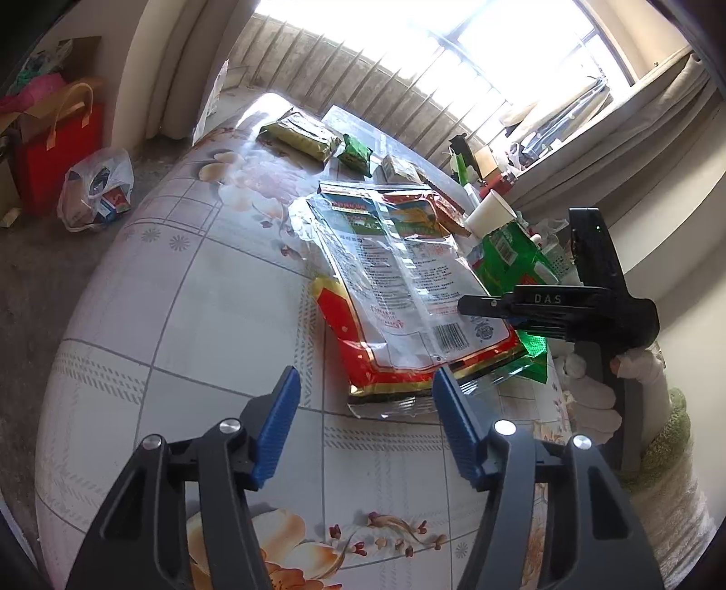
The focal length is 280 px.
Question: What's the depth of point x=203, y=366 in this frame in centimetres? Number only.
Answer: 12.8

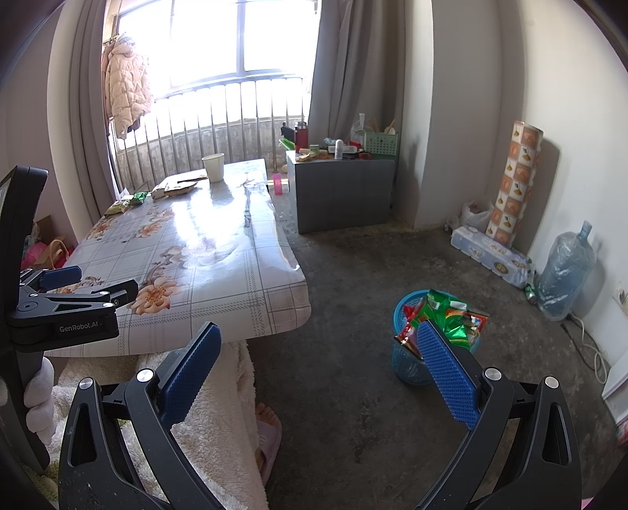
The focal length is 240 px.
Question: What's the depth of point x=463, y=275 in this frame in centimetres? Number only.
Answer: 102.4

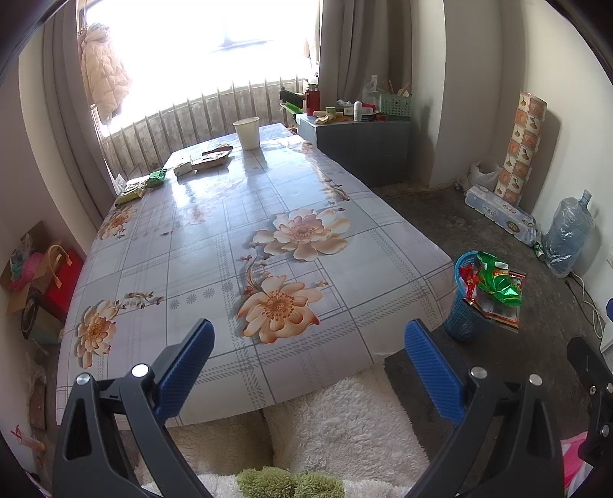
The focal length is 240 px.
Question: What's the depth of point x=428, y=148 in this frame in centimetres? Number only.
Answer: 112.0

